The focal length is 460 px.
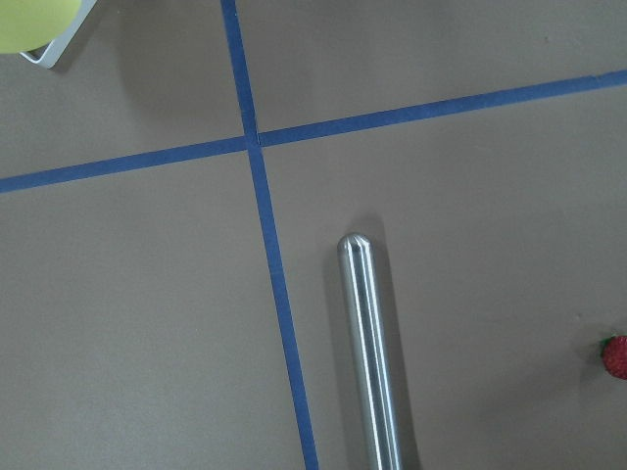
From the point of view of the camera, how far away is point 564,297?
1.040ft

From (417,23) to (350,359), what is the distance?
234 millimetres

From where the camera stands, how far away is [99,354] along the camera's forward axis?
1.076ft

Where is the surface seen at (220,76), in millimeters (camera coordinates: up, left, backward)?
(108, 63, -306)

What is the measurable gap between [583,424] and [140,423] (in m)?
0.321

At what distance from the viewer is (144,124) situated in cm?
31.0

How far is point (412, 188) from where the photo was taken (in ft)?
1.022

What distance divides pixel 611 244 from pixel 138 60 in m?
0.346

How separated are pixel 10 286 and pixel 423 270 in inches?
11.55

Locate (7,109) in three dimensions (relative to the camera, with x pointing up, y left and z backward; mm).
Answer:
(88, 210, -311)

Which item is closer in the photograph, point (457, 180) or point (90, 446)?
point (457, 180)

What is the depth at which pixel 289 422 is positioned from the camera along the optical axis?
0.331m

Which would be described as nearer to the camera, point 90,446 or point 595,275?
point 595,275

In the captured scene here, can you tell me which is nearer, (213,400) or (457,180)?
(457,180)

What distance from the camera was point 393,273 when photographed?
1.043 feet

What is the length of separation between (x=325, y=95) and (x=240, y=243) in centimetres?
11.6

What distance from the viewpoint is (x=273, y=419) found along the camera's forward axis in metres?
0.331

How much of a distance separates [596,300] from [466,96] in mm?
168

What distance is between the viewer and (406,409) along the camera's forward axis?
32.8 centimetres

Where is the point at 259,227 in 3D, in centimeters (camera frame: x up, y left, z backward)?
(0.7, 3.8, -31.7)

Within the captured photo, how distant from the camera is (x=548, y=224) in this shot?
312mm
